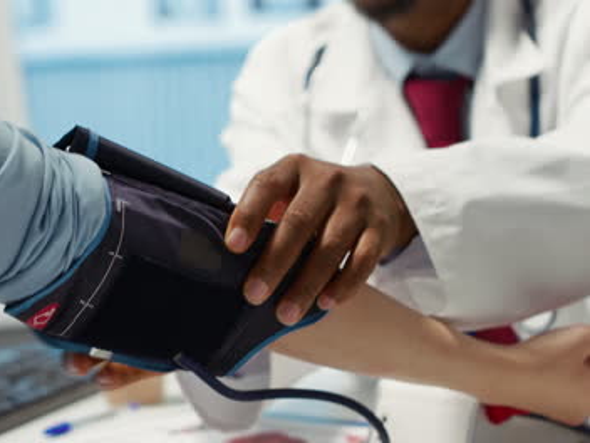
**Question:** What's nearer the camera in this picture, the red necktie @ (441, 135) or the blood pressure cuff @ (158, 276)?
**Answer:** The blood pressure cuff

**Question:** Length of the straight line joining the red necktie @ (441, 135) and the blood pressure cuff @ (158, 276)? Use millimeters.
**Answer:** ~431mm

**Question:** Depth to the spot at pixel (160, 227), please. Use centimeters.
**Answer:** ~62.4cm

